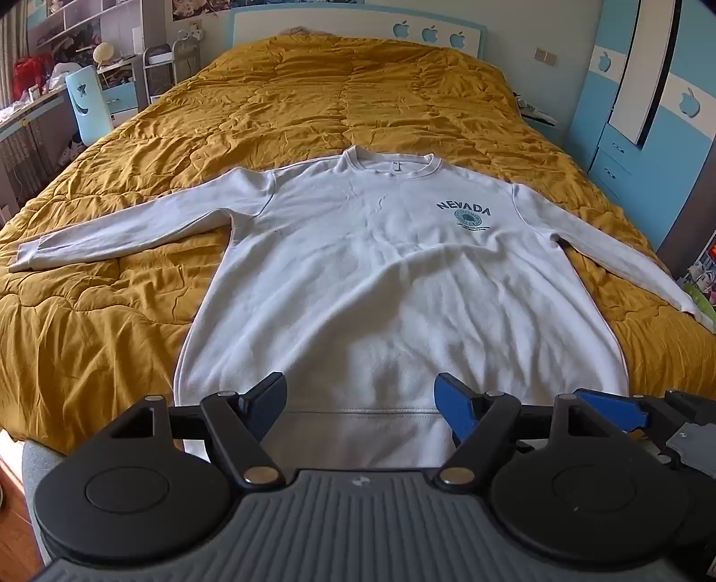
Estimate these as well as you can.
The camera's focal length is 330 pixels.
**Where in the image do you see a white long-sleeved sweatshirt, and how far from the camera (in inches)?**
<381, 278>, 13.8 inches

**Need depth of the mustard-yellow quilt located at <112, 323> from the camera. Reply in plain English.**
Depth: 10.7 inches.

**Where in the image can you see a white headboard?**
<358, 22>

